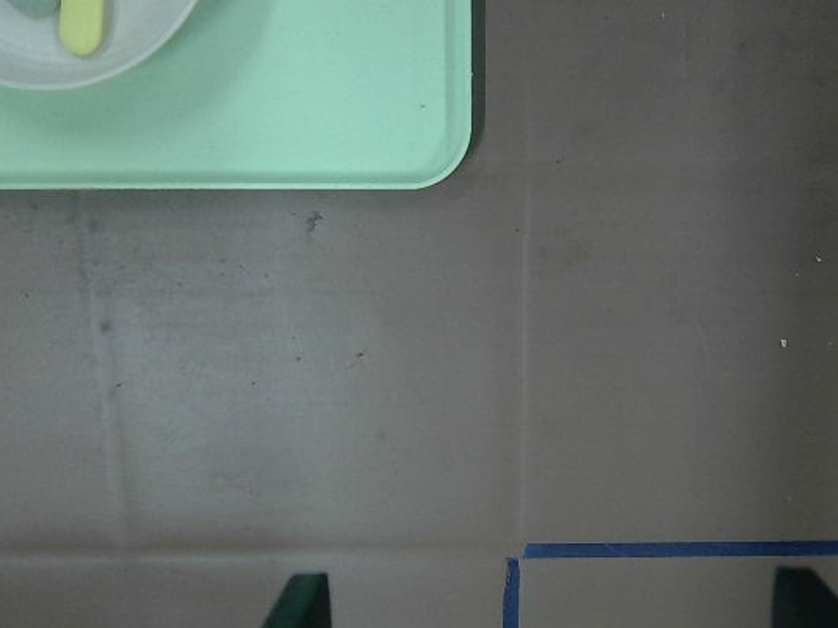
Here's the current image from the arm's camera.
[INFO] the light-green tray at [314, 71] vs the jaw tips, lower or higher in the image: higher
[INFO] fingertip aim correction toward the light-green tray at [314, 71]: left: 11.0 cm, up: 17.1 cm
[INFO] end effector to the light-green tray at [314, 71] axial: 24.7 cm
